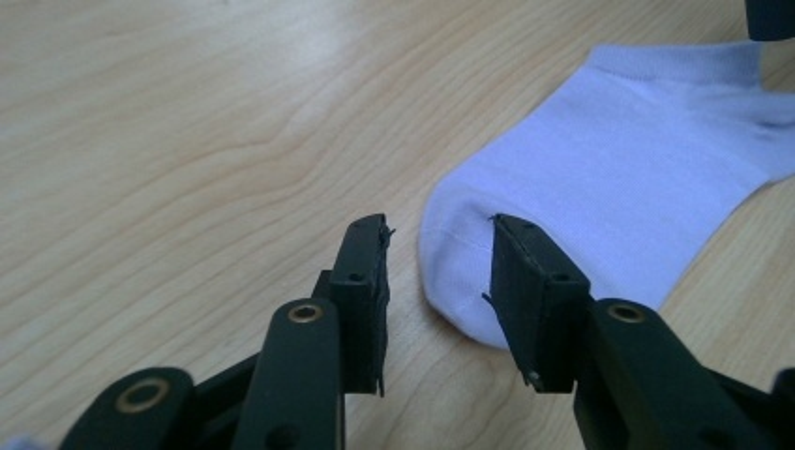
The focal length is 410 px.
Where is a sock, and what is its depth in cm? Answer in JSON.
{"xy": [659, 137], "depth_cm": 16.7}
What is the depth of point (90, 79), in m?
0.181
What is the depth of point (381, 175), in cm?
15.9
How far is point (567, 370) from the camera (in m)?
0.078
